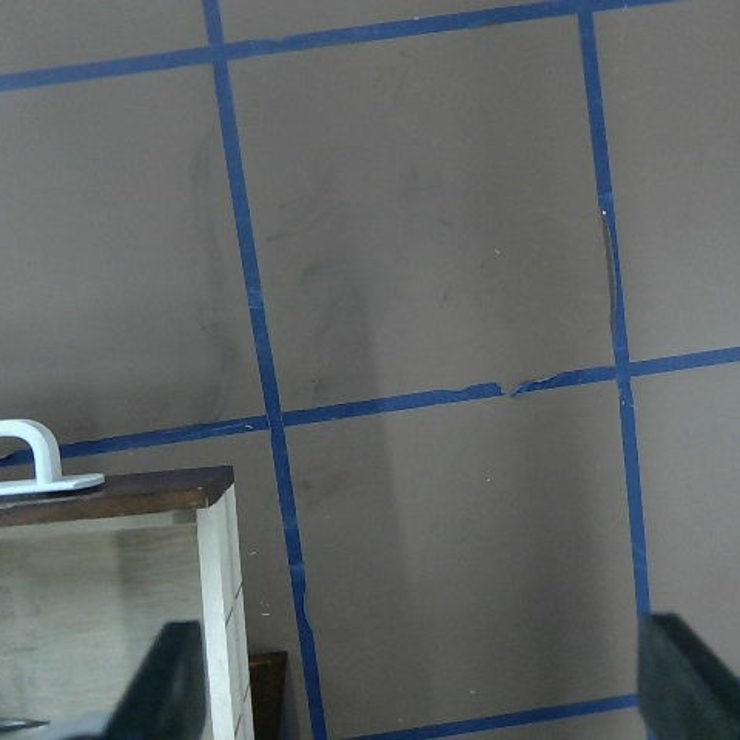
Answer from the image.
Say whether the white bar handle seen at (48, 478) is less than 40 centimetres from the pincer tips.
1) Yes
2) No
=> 1
